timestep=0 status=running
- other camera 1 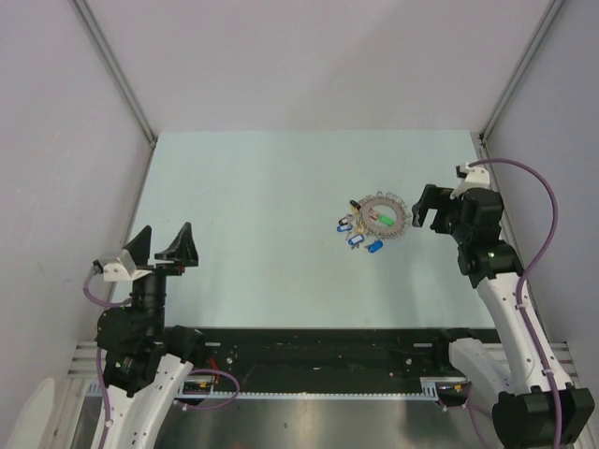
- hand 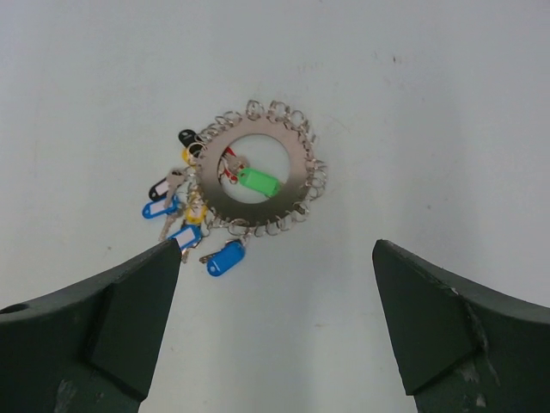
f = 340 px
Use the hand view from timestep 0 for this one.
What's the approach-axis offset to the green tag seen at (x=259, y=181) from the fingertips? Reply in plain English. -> 0.183 m ahead.
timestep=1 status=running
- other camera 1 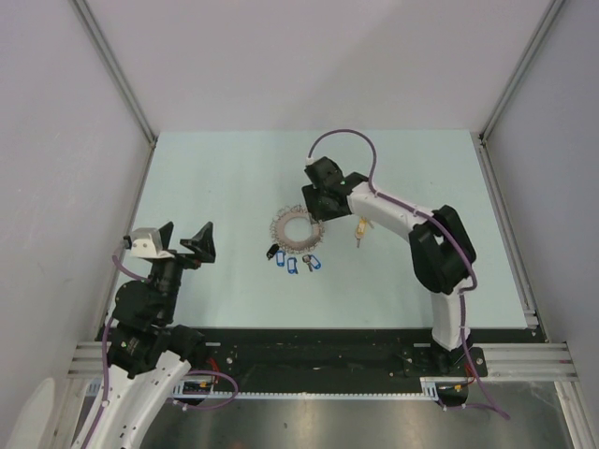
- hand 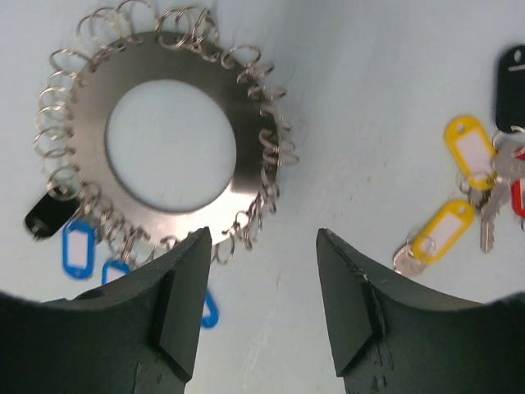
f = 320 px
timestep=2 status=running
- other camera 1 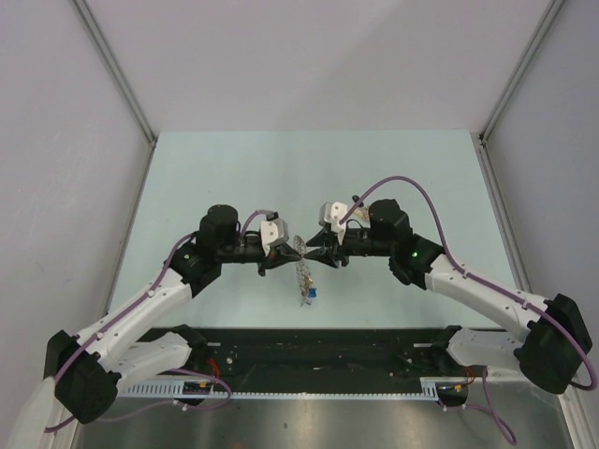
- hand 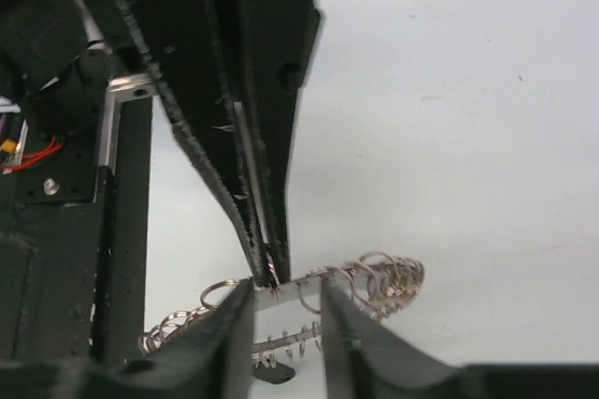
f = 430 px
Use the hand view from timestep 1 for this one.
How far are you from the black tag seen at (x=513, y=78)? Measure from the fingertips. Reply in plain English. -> The black tag seen at (x=513, y=78) is 0.167 m away.
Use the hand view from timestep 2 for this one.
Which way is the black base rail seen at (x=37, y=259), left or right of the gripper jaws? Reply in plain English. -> Going by the photo, left.
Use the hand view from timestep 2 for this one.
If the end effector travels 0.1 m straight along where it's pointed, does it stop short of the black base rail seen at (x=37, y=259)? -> yes
